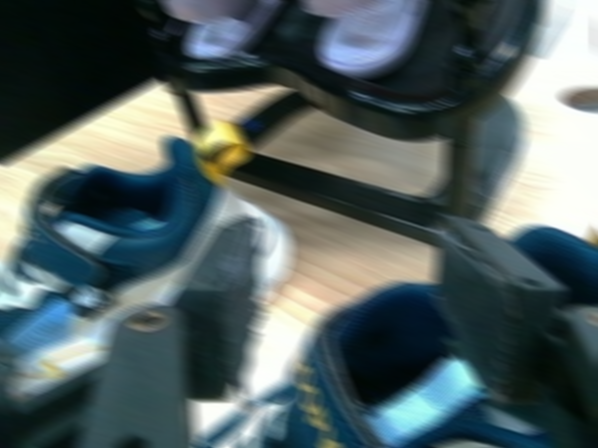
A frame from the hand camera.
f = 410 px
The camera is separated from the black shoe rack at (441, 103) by 19.8cm.
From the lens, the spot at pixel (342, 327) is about 12.6cm away.
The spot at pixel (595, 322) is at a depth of 6.3cm.
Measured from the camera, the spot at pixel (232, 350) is 7.9cm away.
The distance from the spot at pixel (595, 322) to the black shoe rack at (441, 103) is 15.6cm.
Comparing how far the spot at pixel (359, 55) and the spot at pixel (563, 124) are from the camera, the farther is the spot at pixel (563, 124).
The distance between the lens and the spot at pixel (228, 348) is 7.7cm.
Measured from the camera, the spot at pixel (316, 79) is 24.0cm away.
